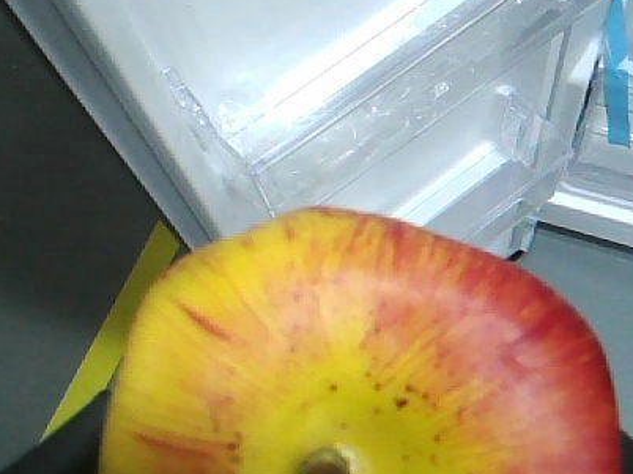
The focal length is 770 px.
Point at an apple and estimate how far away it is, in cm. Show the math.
Position in the image: (362, 438)
Endpoints: (104, 433), (618, 433)
Size in pixels = 618 − 104 = 514 px
Actual size ≈ 5.7 cm
Distance from the camera = focal length × actual size ÷ size in pixels = 770 × 5.7 ÷ 514 = 8.5 cm
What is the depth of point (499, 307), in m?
0.092
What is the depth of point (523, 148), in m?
0.738
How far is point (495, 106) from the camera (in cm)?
71.8
